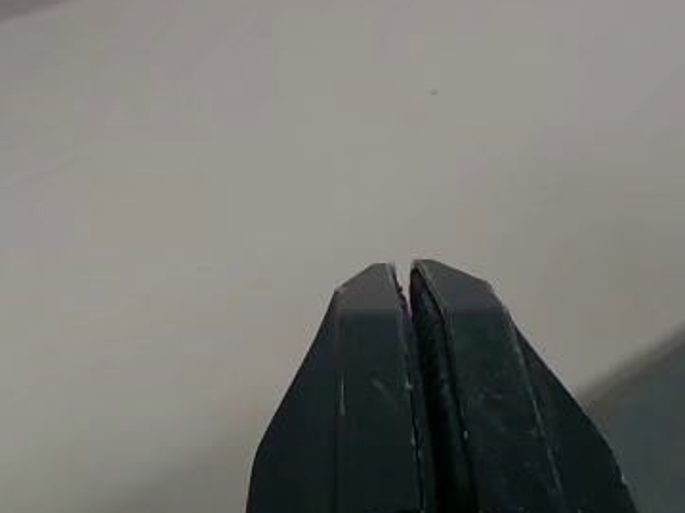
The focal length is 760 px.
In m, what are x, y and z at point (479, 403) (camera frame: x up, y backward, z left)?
(-0.013, -0.067, -0.012)

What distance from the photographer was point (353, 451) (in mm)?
64

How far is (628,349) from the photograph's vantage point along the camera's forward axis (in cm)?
19.8

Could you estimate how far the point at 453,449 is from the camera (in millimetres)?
65

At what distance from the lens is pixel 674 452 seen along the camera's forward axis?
138 mm

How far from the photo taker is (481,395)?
68 mm

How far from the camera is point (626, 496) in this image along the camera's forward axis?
2.48 inches

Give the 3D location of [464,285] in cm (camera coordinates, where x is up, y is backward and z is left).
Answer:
(-0.3, -8.4, -1.3)

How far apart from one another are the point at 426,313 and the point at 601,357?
0.431 feet

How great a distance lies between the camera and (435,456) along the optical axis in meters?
0.067

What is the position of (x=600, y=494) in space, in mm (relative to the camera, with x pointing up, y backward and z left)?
(-20, -62, -21)

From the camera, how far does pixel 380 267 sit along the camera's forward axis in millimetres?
93

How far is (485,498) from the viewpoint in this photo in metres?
0.060
